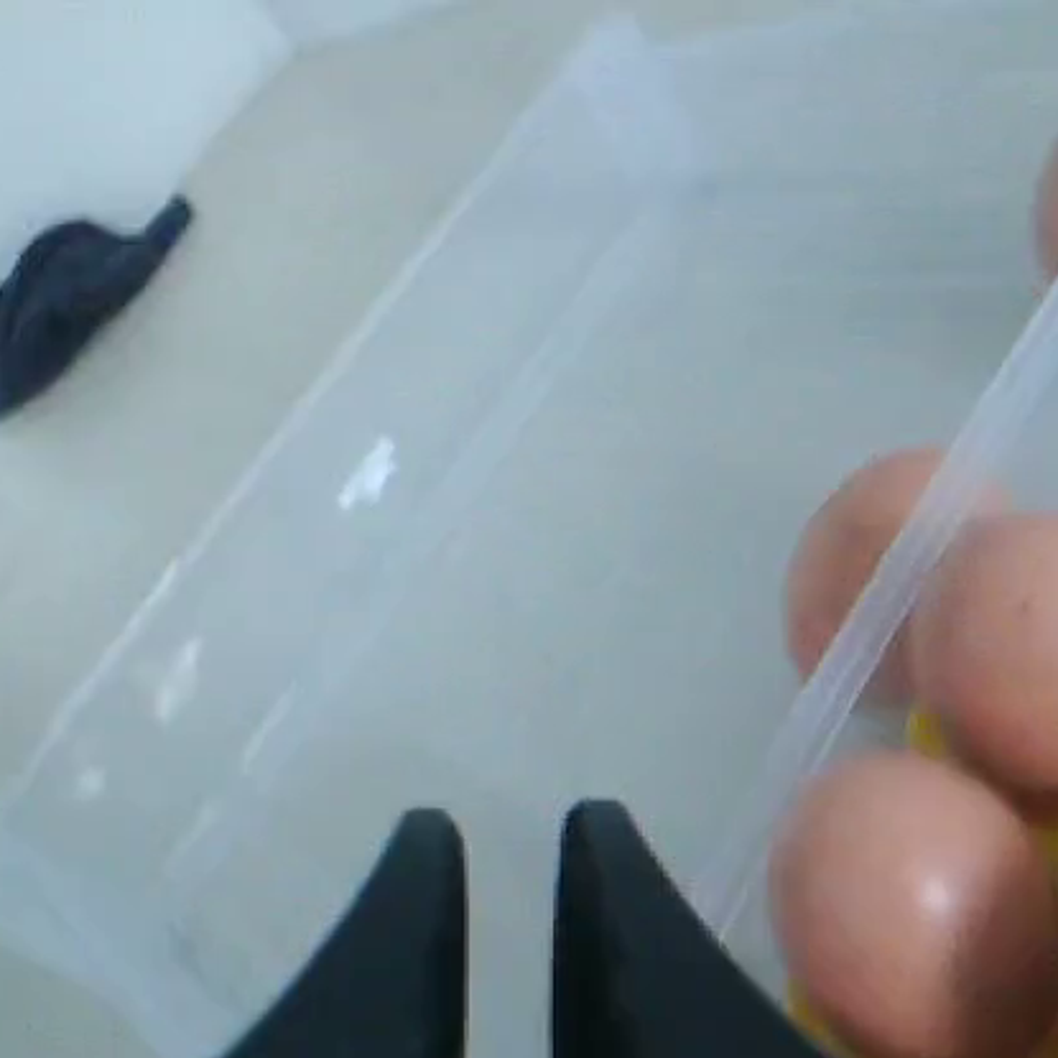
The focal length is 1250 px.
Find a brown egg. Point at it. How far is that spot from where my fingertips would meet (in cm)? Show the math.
Where the fingertips would meet: pixel (502, 895), depth ≈ 12.0 cm
Brown egg: pixel (924, 931), depth ≈ 18.0 cm
Forward = object depth − fingertip depth = 18.0 − 12.0 = 6.0 cm
Right of the fingertips ≈ 6.0 cm
Down from the fingertips ≈ 2.1 cm
Total distance = √(forward² + right² + down²) = √(6.0² + 6.0² + 2.1²) = 8.7 cm
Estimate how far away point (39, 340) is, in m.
0.872
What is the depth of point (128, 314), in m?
0.893
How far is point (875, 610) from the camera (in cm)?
23.2
